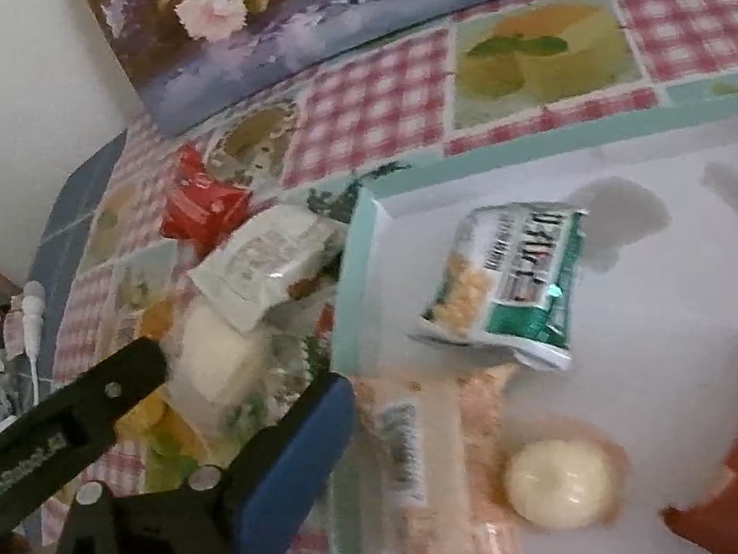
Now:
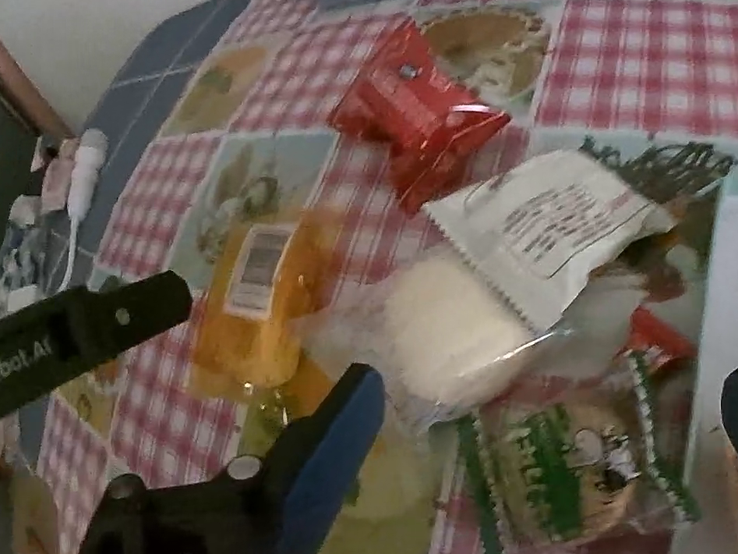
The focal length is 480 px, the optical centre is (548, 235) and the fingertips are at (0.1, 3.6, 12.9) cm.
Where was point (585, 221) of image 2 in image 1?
[277, 253]
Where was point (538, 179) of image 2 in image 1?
[250, 232]
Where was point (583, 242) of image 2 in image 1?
[273, 268]
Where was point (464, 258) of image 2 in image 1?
[209, 301]
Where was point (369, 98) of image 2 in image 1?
[170, 209]
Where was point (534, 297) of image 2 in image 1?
[242, 315]
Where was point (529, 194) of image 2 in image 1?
[240, 245]
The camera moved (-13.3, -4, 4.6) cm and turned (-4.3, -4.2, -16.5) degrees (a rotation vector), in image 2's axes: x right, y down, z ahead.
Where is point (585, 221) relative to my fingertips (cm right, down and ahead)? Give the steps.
Same point in image 1: (277, 253)
Lens distortion: too large to triangulate
Estimated depth ≈ 18.3 cm
Right of the camera = (x - centre x) × depth / focal length = (585 - 548) × 18.3 / 480 = 1.4 cm
Down from the camera = (y - centre y) × depth / focal length = (221 - 235) × 18.3 / 480 = -0.5 cm
Offset = (right, down, depth) - fingertips = (1.4, -0.5, 18.3) - (0.1, 3.6, 12.9) = (1.3, -4.1, 5.4) cm
Would the fingertips close on that exact spot? no
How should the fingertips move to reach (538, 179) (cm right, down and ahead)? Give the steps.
Same point in image 1: (250, 232)
Lens distortion: too large to triangulate
Estimated depth ≈ 18.7 cm
Right of the camera = (x - centre x) × depth / focal length = (538 - 548) × 18.7 / 480 = -0.4 cm
Down from the camera = (y - centre y) × depth / focal length = (179 - 235) × 18.7 / 480 = -2.2 cm
Offset = (right, down, depth) - fingertips = (-0.4, -2.2, 18.7) - (0.1, 3.6, 12.9) = (-0.5, -5.8, 5.8) cm
Would the fingertips close on that exact spot? no
